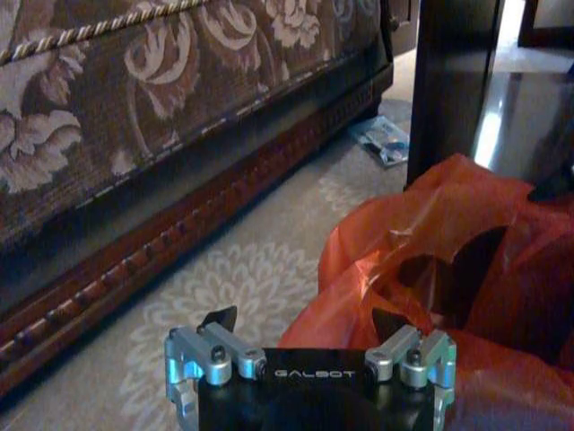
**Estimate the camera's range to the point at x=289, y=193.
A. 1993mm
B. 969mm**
B. 969mm

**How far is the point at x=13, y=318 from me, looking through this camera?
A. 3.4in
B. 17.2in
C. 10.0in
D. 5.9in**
B. 17.2in

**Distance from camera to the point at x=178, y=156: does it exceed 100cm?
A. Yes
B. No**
B. No

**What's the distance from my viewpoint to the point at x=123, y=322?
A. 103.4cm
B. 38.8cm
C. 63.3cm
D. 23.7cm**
C. 63.3cm

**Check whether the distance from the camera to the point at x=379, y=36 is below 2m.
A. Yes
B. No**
A. Yes

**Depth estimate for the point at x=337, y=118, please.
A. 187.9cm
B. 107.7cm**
B. 107.7cm

